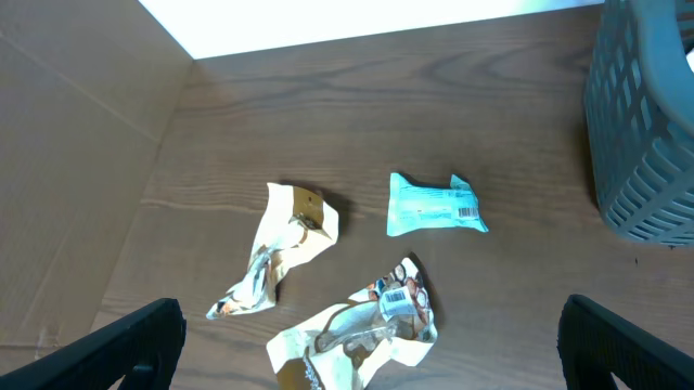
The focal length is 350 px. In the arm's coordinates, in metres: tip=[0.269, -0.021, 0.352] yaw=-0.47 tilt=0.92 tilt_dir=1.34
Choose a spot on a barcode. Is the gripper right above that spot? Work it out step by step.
Barcode: at (466, 212)
Spot straight below the gripper: (438, 346)
Error right in the image ≈ 0.050 m
Error up in the image ≈ 0.150 m
Image right, in the arm's axes = (cos(yaw), sin(yaw)) = (cos(-0.47), sin(-0.47)) = (0.892, -0.453)
Image up, in the arm's axes = (-sin(yaw), cos(yaw)) = (0.453, 0.892)
Move = error right × image right + error up × image up = 0.050 × (0.892, -0.453) + 0.150 × (0.453, 0.892) = (0.113, 0.111) m
Target = tip + move = (0.269, -0.021) + (0.113, 0.111) = (0.382, 0.090) m
Distance to move = √(0.113² + 0.111²) = 0.158 m
Lined up (within 0.02 m)? 0.158 ≥ 0.02, so no
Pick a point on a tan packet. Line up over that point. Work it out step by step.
Tan packet: at (297, 228)
Spot straight below the gripper: (438, 346)
Error right in the image ≈ -0.170 m
Error up in the image ≈ 0.146 m
Image right, in the arm's axes = (cos(yaw), sin(yaw)) = (cos(-0.47), sin(-0.47)) = (0.892, -0.453)
Image up, in the arm's axes = (-sin(yaw), cos(yaw)) = (0.453, 0.892)
Move = error right × image right + error up × image up = -0.170 × (0.892, -0.453) + 0.146 × (0.453, 0.892) = (-0.086, 0.207) m
Target = tip + move = (0.269, -0.021) + (-0.086, 0.207) = (0.183, 0.186) m
Distance to move = √((-0.086)² + 0.207²) = 0.224 m
Lined up before the move (within 0.02 m)? 0.224 ≥ 0.02, so no
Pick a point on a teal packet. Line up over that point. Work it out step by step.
Teal packet: at (425, 207)
Spot straight below the gripper: (438, 346)
Error right in the image ≈ 0.001 m
Error up in the image ≈ 0.160 m
Image right, in the arm's axes = (cos(yaw), sin(yaw)) = (cos(-0.47), sin(-0.47)) = (0.892, -0.453)
Image up, in the arm's axes = (-sin(yaw), cos(yaw)) = (0.453, 0.892)
Move = error right × image right + error up × image up = 0.001 × (0.892, -0.453) + 0.160 × (0.453, 0.892) = (0.073, 0.142) m
Target = tip + move = (0.269, -0.021) + (0.073, 0.142) = (0.342, 0.121) m
Distance to move = √(0.073² + 0.142²) = 0.160 m
Lined up before the move (within 0.02 m)? 0.160 ≥ 0.02, so no
